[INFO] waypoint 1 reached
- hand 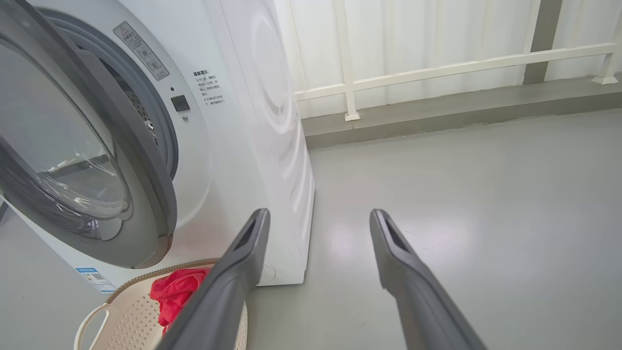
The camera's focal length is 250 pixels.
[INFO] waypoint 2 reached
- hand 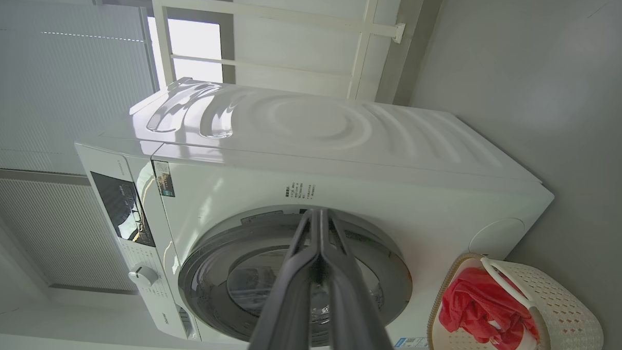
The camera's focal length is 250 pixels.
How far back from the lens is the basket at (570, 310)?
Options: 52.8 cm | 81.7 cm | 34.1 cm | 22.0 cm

34.1 cm

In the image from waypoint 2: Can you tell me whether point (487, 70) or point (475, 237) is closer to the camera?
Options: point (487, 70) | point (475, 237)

point (475, 237)

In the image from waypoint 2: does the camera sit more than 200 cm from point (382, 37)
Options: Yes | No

No

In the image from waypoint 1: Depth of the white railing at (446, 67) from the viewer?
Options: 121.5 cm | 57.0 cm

121.5 cm

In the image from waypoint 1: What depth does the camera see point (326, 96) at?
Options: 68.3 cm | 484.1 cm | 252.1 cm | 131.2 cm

131.2 cm

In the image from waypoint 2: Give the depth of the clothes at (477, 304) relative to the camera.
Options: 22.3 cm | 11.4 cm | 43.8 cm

43.8 cm

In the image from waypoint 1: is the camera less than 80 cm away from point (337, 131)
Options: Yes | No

No

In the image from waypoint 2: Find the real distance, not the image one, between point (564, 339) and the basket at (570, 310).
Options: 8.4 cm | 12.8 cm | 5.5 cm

5.5 cm

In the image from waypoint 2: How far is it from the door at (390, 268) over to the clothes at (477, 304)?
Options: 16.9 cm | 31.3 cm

16.9 cm

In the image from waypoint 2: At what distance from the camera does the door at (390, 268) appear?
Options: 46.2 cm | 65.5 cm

46.2 cm

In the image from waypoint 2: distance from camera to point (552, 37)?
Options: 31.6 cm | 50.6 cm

50.6 cm

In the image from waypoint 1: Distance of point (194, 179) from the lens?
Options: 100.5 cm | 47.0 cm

47.0 cm

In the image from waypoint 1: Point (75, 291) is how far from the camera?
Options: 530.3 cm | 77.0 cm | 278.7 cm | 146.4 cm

77.0 cm

